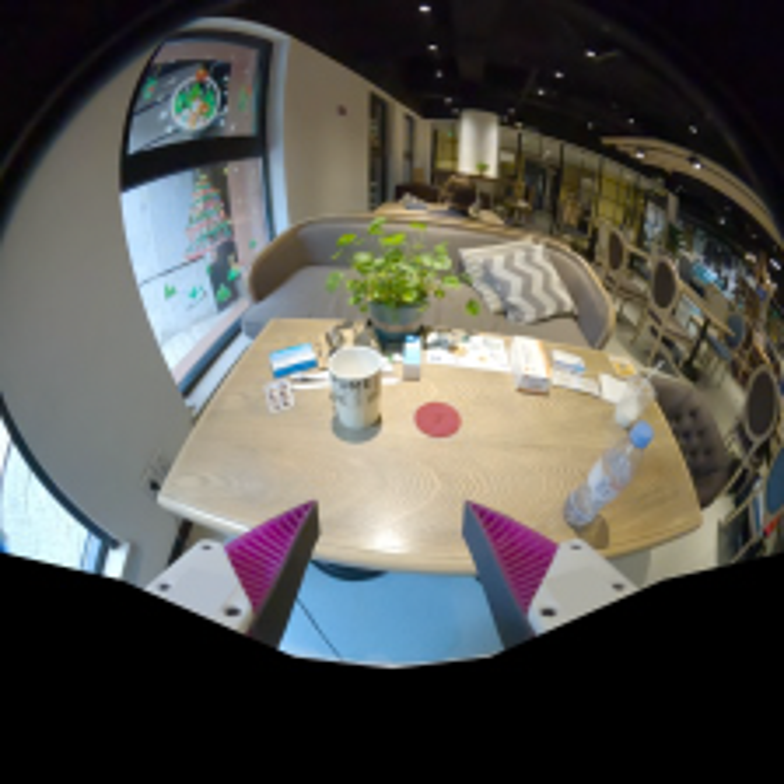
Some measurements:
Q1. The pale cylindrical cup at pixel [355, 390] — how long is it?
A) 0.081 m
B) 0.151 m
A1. B

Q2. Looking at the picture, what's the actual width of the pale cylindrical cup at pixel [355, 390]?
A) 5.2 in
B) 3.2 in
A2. B

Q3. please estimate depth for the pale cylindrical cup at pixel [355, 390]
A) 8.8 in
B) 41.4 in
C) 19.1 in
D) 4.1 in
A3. C

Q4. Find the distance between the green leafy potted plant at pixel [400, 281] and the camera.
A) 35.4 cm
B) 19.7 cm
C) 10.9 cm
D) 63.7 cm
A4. D

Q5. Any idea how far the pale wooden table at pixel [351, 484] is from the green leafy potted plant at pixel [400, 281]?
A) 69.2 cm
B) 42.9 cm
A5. B

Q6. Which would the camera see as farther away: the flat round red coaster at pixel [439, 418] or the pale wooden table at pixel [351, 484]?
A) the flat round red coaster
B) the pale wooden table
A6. A

